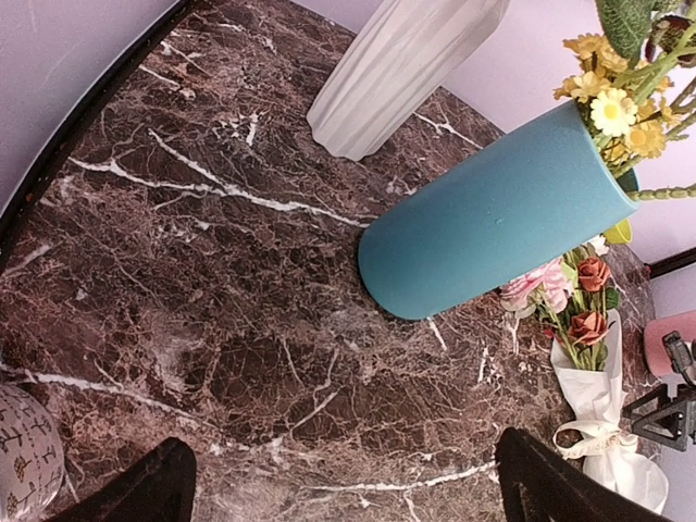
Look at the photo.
<question>What left/right and up/down correction puts the big green leaf at column 624, row 35 dead ahead of the jaws? I need it in m. Leave out the unit. Count right and down as positive.</question>
<answer>[+0.112, -0.130]</answer>
<question>How far is the pink bloom at column 549, row 276 displaced sideways from the gripper fingers? I need it in m. Leave out the unit. Positive means right.</question>
<answer>+0.227</answer>
<question>Estimate how much forward motion is left before the fingertips come level with the pink bloom at column 549, row 276. I need it in m. Leave out the unit.</question>
<answer>0.265</answer>
